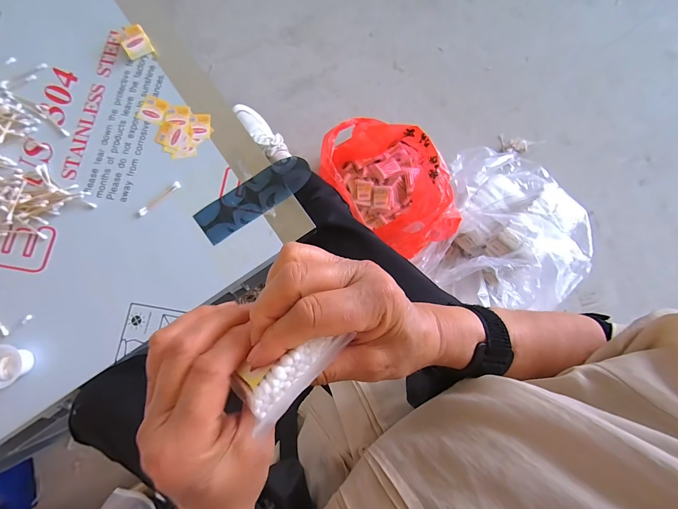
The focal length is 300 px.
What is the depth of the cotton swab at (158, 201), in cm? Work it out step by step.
Opposite edges: (136, 216), (179, 183)
Physical span ≈ 8.5 cm
Span in the image = √((179 - 136)² + (216 - 183)²) = 54 px
Depth = focal length × physical span / span in the image = 300 × 8.5 / 54 = 47.2 cm
